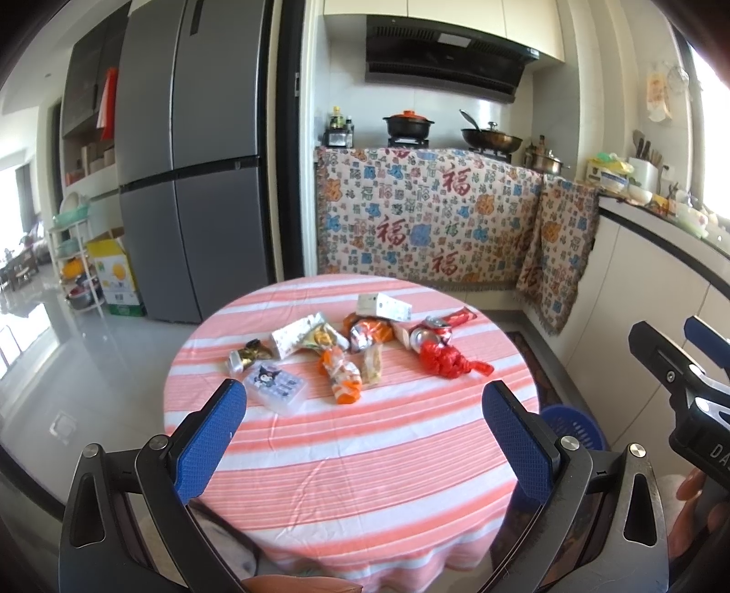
<question>Tell me the distance from the camera to point <590, 189>. (Unit: centimeters)</question>
<answer>72</answer>
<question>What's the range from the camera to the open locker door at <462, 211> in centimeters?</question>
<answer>no open locker door visible</answer>
<question>Depth to the crumpled red plastic bag, please. (Unit: centimeters)</question>
<answer>43</answer>
<question>Give a pixel on an orange snack wrapper, and its distance along the optical axis in centimeters.</question>
<answer><344, 378>, 40 centimetres</answer>
